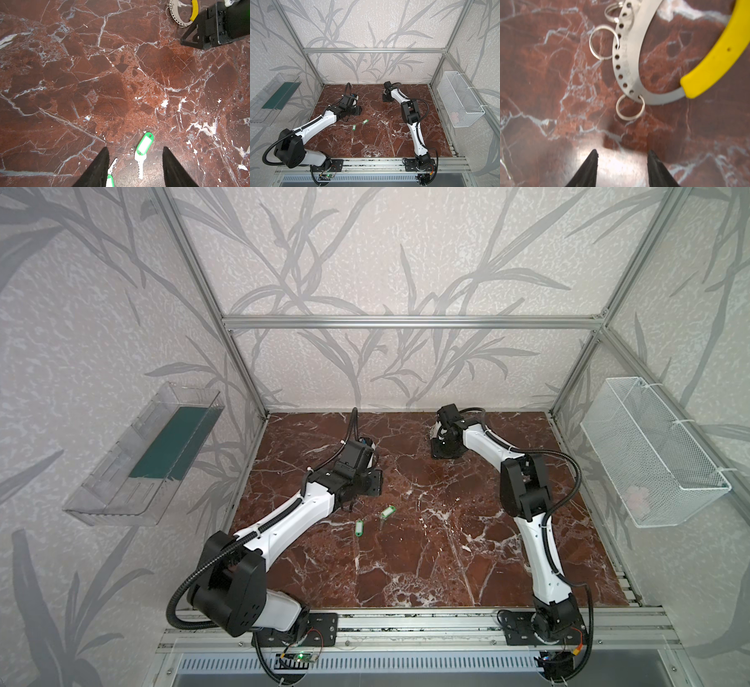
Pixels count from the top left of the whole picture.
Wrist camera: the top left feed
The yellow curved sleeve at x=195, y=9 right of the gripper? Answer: Yep
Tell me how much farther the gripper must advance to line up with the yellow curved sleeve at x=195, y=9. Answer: 33.2 cm from the fingertips.
